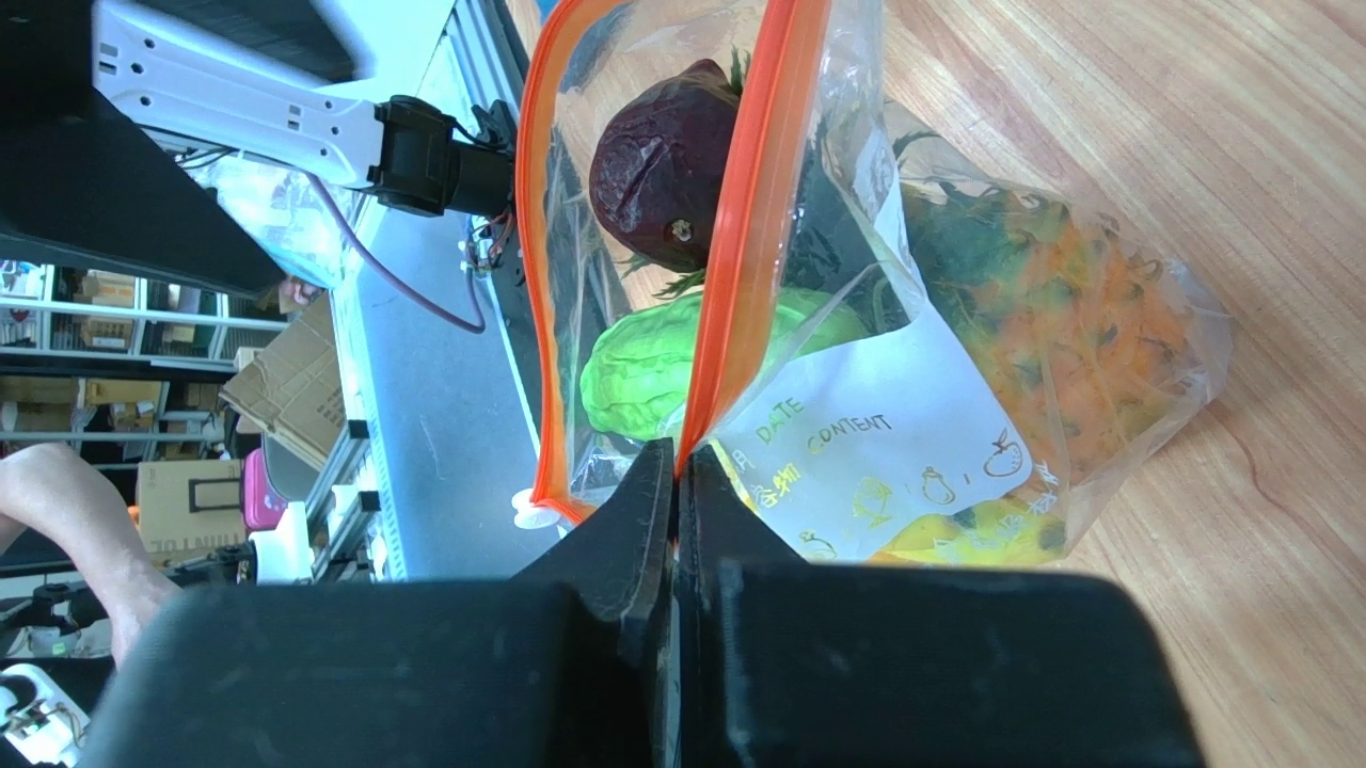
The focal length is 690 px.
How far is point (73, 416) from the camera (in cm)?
414.8
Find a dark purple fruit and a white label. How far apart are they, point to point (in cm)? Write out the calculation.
Dark purple fruit: pixel (656, 172), depth ≈ 17.8 cm
White label: pixel (875, 444), depth ≈ 14.7 cm
Offset across the image ≈ 8.3 cm
Depth offset = 17.8 − 14.7 = 3.1 cm
Total distance = √(offset across the image² + depth offset²) = √(8.3² + 3.1²) = 8.9 cm
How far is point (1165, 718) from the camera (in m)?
0.030
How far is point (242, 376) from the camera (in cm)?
118.7
